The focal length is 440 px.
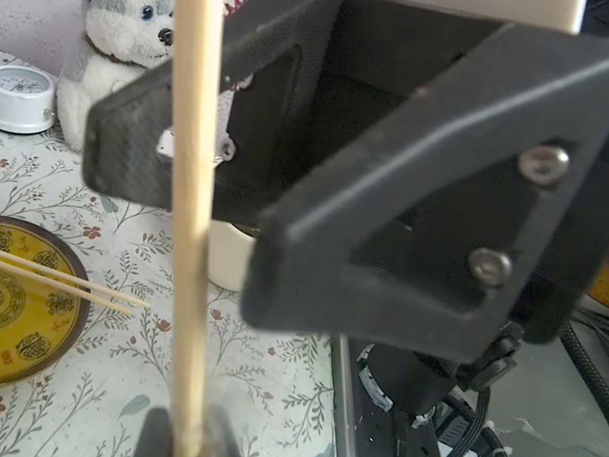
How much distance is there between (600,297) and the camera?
29.72 inches

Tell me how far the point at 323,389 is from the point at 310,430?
0.140ft

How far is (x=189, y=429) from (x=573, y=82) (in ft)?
0.28

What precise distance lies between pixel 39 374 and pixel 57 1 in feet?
1.73

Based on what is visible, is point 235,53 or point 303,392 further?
point 303,392

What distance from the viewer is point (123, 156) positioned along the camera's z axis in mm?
75

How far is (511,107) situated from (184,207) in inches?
2.20

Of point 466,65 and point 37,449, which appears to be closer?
point 466,65

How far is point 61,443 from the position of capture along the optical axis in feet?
0.87

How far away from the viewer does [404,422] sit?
0.41 metres

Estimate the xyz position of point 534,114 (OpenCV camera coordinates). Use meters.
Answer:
(0.037, -0.019, 0.085)

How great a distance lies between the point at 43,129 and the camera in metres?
0.46

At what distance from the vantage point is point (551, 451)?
510 millimetres

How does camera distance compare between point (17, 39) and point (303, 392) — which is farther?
point (17, 39)

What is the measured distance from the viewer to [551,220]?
100 mm

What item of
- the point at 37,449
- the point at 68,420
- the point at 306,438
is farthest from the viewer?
the point at 306,438

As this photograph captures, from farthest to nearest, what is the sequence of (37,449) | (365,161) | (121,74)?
1. (121,74)
2. (37,449)
3. (365,161)

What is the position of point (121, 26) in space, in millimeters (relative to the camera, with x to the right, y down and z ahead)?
(-192, -200, 420)

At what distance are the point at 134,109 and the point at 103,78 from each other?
45.8cm

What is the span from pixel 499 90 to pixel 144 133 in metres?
0.06

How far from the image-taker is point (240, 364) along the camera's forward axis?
1.264ft

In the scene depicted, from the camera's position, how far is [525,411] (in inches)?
20.98

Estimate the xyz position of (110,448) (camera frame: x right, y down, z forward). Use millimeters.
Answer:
(-127, 133, 281)
